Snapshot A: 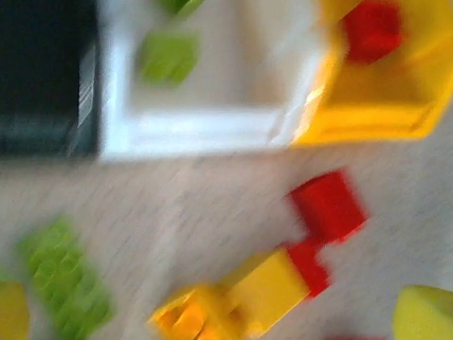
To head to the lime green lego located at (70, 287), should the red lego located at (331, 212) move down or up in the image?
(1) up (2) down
(2)
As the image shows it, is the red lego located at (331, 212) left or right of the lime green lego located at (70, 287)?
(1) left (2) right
(2)
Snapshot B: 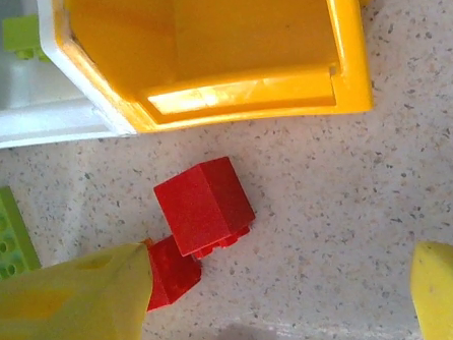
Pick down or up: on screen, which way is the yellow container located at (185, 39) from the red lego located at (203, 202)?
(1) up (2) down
(1)
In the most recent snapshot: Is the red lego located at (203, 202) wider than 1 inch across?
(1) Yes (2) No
(1)
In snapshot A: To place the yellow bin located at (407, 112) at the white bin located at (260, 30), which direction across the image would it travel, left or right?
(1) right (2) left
(2)
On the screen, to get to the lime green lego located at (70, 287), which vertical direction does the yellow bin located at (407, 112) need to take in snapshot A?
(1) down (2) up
(1)
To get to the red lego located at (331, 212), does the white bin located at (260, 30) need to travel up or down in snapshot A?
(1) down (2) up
(1)
